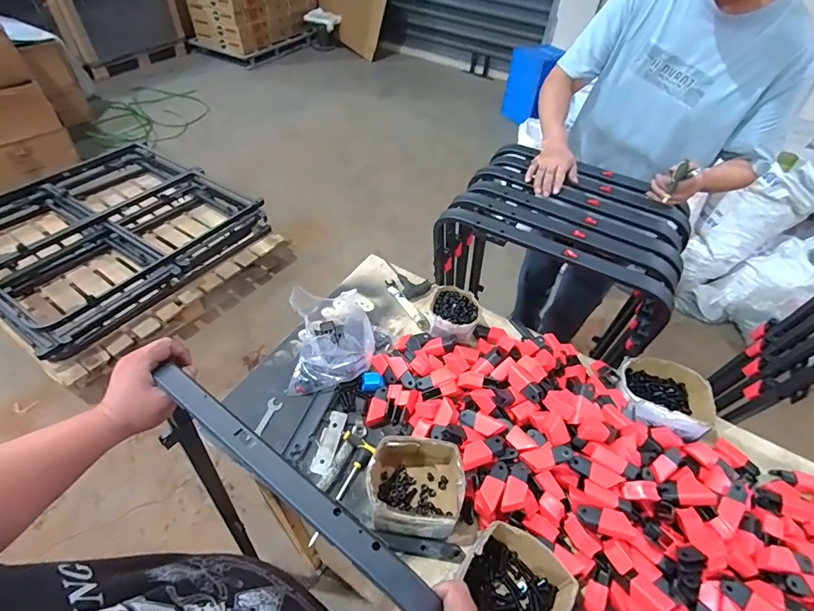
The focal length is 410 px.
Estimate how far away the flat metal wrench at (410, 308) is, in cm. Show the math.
Opposite edges: (385, 280), (428, 329)
True span across the line of sight ~ 16.1 cm
Span in pixels = sqrt((428 - 385)**2 + (329 - 280)**2) = 65 px
Distance = focal length * true span / span in pixels = 410 * 16.1 / 65 = 101.6 cm
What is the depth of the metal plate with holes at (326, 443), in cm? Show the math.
Opposite edges: (339, 411), (317, 474)
True span across the line of sight ~ 12.7 cm
Span in pixels = sqrt((339 - 317)**2 + (474 - 411)**2) = 67 px
Distance = focal length * true span / span in pixels = 410 * 12.7 / 67 = 77.7 cm
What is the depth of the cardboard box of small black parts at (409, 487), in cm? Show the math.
Opposite edges: (416, 437), (416, 537)
True span across the line of sight ~ 17.0 cm
Span in pixels = 537 - 437 = 100 px
Distance = focal length * true span / span in pixels = 410 * 17.0 / 100 = 69.7 cm
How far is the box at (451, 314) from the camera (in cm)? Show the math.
Opposite edges: (455, 287), (455, 340)
True span across the line of sight ~ 12.5 cm
Span in pixels = 340 - 287 = 53 px
Distance = focal length * true span / span in pixels = 410 * 12.5 / 53 = 96.7 cm
